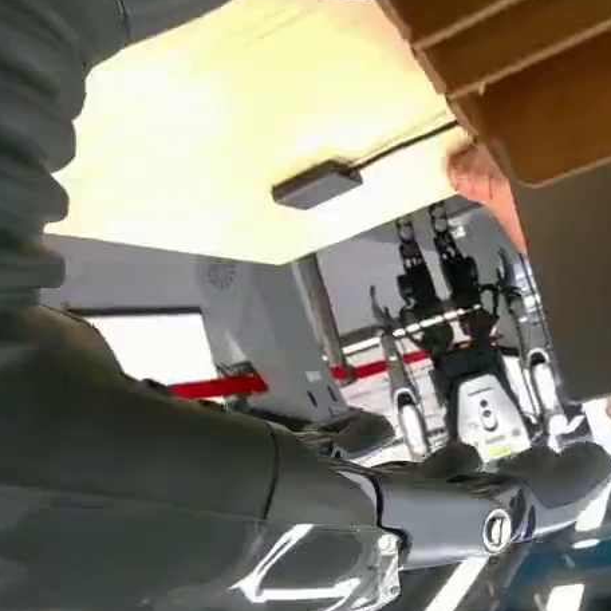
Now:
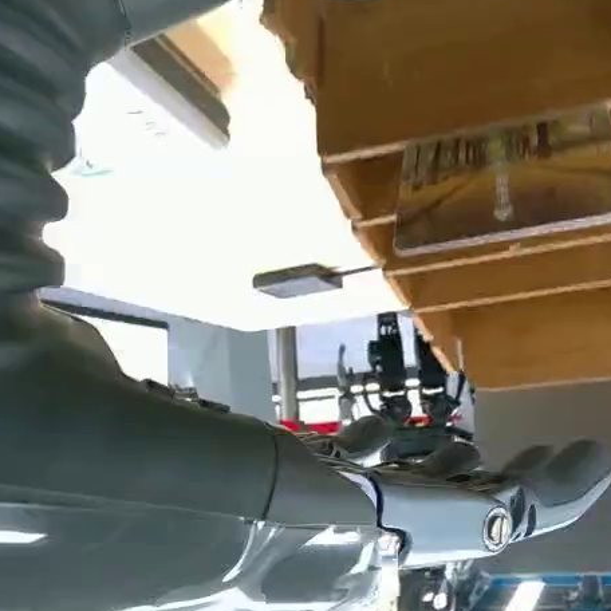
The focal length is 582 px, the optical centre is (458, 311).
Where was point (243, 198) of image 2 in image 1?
[241, 81]
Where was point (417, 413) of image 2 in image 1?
[459, 336]
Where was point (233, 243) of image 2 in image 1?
[244, 146]
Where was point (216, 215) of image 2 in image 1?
[219, 109]
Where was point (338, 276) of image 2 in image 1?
[357, 170]
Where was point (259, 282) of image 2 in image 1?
[278, 193]
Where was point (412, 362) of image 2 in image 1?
[443, 294]
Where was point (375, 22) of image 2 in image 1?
out of view
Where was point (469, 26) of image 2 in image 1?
out of view
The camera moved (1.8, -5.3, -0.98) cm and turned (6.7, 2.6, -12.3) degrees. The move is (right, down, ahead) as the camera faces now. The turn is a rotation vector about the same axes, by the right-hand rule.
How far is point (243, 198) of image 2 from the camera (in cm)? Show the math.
Match in image 1: (241, 81)
Lens distortion: small
With the camera's turn undone = (241, 81) rotated by (-6.7, -2.6, 12.3) degrees = (266, 111)
Parallax in y = 111 - 198 = -87 px
Pixels from centre = 111 - 311 = -200 px
Depth = (focal length * move down - pixels from centre * move ahead) / parallax = (582 * (-5.3) - (-200) * (-0.98)) / (-87) = (-3084.6 - 196) / (-87) = -3280.6 / (-87) = 37.7 cm
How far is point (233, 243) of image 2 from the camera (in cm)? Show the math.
Match in image 1: (244, 146)
Lens distortion: small
With the camera's turn undone = (244, 146) rotated by (-6.7, -2.6, 12.3) degrees = (253, 171)
Parallax in y = 171 - 243 = -72 px
Pixels from centre = 171 - 311 = -140 px
Depth = (focal length * move down - pixels from centre * move ahead) / parallax = (582 * (-5.3) - (-140) * (-0.98)) / (-72) = (-3084.6 - 137.2) / (-72) = -3221.8 / (-72) = 44.7 cm
